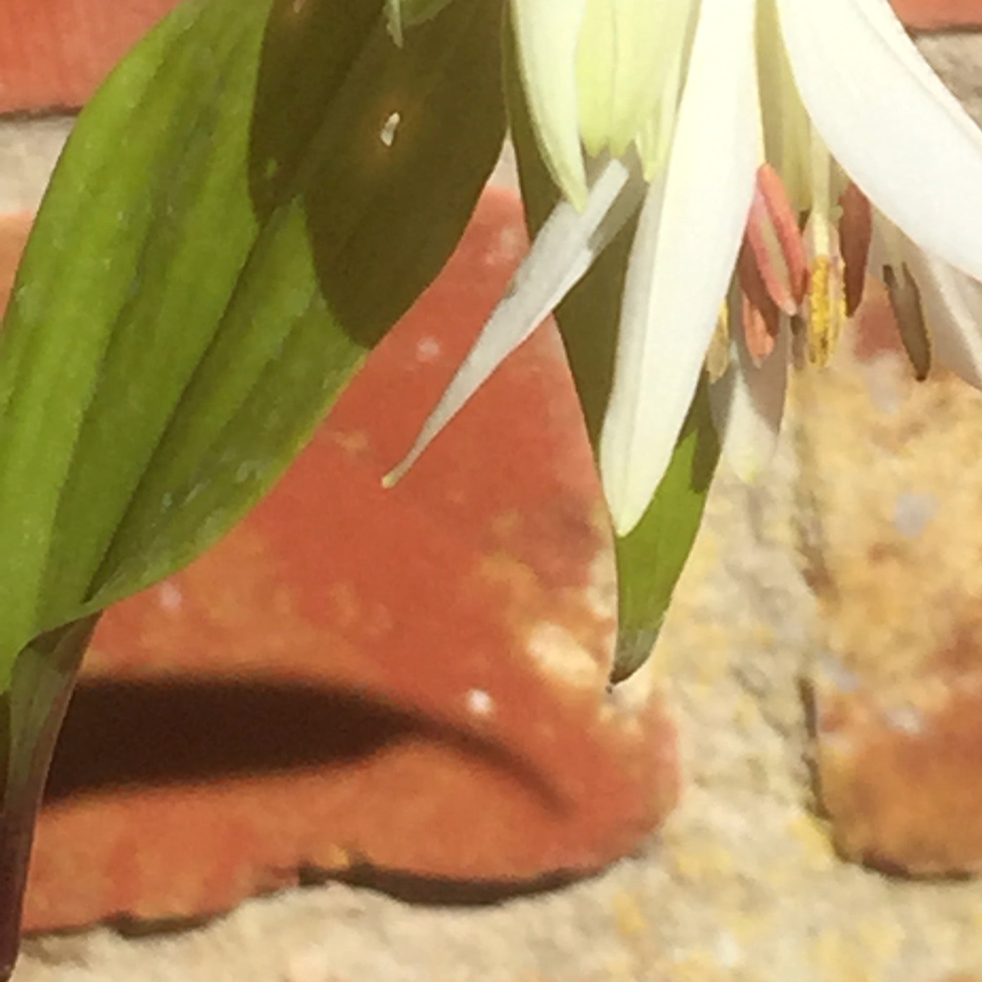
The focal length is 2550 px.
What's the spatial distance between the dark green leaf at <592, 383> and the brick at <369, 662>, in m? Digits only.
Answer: 0.09
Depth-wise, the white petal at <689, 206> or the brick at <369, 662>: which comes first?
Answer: white petal
